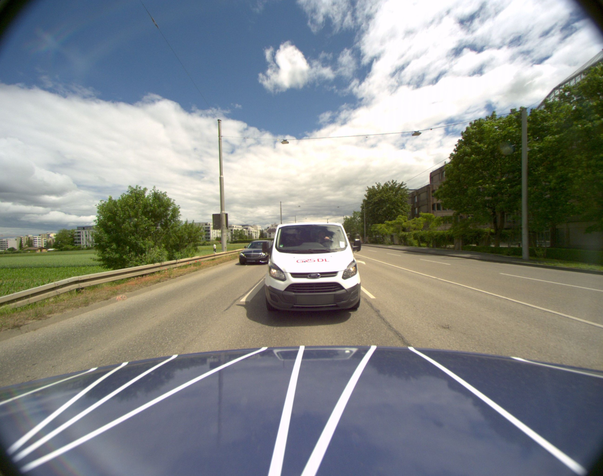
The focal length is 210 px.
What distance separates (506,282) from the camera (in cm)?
763

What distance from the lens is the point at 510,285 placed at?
283 inches

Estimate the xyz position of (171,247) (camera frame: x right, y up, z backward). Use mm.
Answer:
(-6569, -372, -10573)

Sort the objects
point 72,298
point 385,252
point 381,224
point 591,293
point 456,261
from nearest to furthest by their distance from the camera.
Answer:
point 72,298
point 591,293
point 456,261
point 385,252
point 381,224

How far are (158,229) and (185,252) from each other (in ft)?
7.27

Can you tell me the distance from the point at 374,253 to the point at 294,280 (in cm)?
2011

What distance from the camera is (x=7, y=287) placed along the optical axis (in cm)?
1338

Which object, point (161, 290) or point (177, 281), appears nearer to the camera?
point (161, 290)

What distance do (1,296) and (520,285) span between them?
24434 millimetres

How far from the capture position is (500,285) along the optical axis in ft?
23.4

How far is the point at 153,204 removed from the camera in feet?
27.0

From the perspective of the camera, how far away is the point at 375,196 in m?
48.8

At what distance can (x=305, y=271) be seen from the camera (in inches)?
156

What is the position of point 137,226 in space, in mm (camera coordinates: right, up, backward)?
(-5843, 509, -7485)

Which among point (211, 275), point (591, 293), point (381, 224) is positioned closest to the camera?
point (591, 293)

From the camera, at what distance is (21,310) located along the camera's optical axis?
4345 mm

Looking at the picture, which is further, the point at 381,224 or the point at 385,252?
the point at 381,224

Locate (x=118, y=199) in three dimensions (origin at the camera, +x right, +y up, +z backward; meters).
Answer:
(-6.39, 1.41, -7.37)

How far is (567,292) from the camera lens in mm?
6194

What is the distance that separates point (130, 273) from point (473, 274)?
1342 cm

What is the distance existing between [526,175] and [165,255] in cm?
2549

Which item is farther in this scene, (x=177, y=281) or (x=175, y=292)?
(x=177, y=281)

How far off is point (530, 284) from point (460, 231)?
62.7ft
